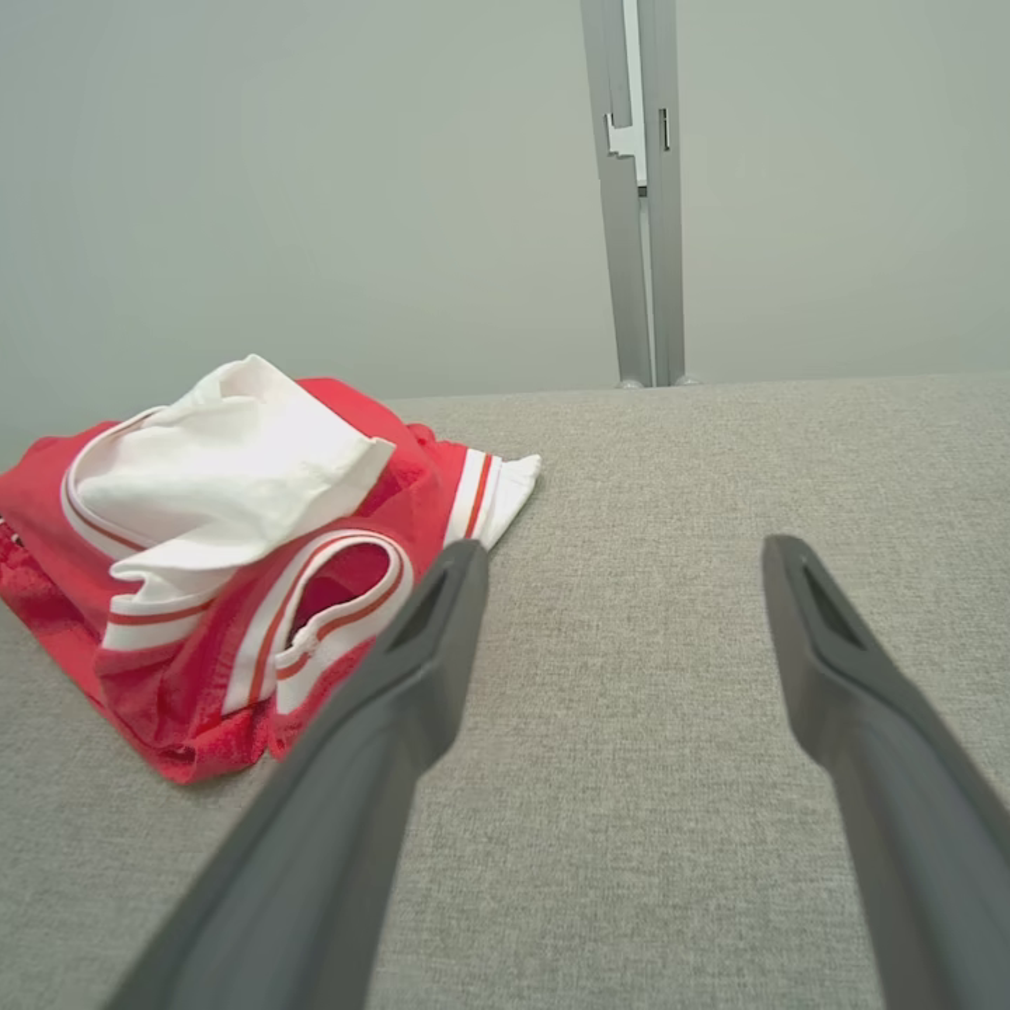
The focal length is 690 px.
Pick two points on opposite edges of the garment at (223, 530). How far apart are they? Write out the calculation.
Actual size ≈ 16.2 cm
Opposite edges: (74, 681), (360, 394)
Size in the image = √((360 - 74)² + (681 - 394)²) = 405 px
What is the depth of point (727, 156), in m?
0.64
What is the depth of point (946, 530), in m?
0.30
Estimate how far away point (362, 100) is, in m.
0.64
